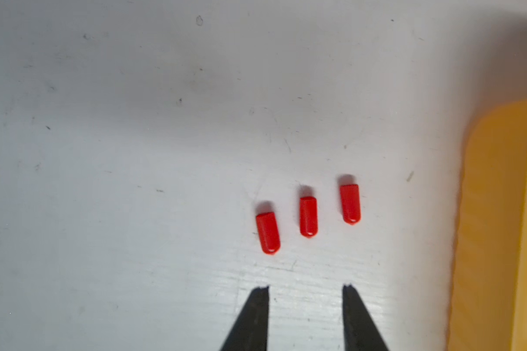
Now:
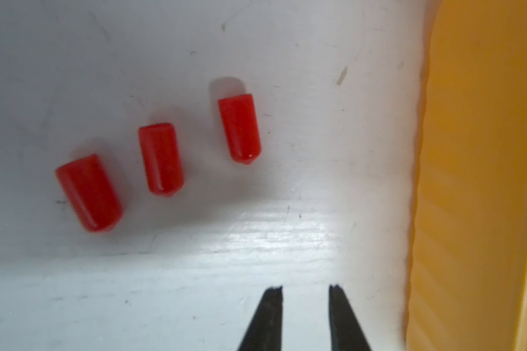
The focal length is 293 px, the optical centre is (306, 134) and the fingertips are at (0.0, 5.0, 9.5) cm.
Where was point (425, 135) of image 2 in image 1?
[461, 217]
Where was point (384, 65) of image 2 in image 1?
[437, 171]
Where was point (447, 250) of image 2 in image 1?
[474, 299]
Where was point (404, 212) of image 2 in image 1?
[446, 271]
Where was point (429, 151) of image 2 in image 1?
[463, 227]
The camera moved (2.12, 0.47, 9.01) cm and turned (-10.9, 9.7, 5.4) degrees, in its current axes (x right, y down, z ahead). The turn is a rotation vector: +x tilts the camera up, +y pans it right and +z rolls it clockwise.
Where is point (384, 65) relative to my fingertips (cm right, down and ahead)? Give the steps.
In image 1: (437, 171)
Lens distortion: small, but non-square pixels can throw off triangulation
Depth: about 12.9 cm
Right of the camera: about 3.5 cm
Down from the camera: about -2.8 cm
Offset = (right, down, depth) - fingertips = (3.5, -2.8, 12.9) - (0.0, 5.0, 9.5) = (3.5, -7.8, 3.4) cm
Would the fingertips close on that exact spot? no
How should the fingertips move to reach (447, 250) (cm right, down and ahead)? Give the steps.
In image 1: (474, 299)
Lens distortion: small, but non-square pixels can throw off triangulation
Depth: about 12.0 cm
Right of the camera: about 5.8 cm
Down from the camera: about 4.5 cm
Offset = (right, down, depth) - fingertips = (5.8, 4.5, 12.0) - (0.0, 5.0, 9.5) = (5.8, -0.5, 2.5) cm
Would the fingertips close on that exact spot? no
